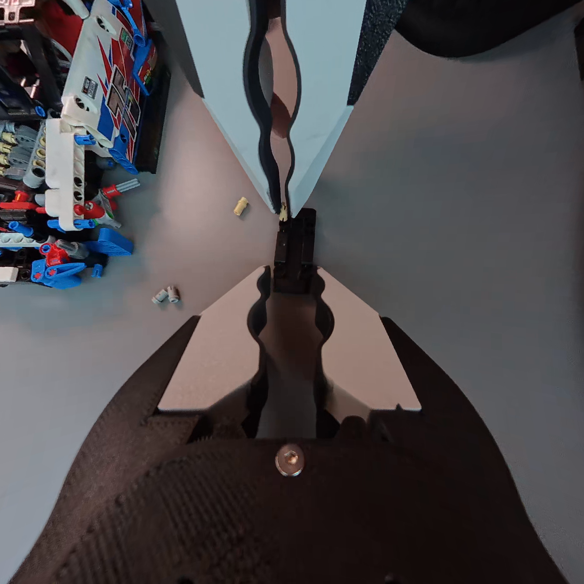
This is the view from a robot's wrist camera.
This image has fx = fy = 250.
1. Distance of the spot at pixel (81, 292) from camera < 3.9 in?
No
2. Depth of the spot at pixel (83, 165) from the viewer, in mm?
143 mm
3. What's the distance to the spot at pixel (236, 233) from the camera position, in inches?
6.5 in
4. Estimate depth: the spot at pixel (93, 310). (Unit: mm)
157 mm
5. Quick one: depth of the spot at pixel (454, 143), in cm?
17.4 cm
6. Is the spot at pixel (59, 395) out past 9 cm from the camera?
Yes
